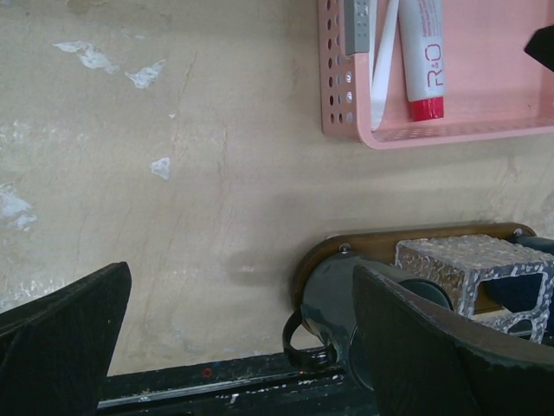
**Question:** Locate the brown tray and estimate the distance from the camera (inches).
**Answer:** (371, 244), 14 inches

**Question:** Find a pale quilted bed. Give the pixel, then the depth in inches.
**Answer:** No pale quilted bed in view

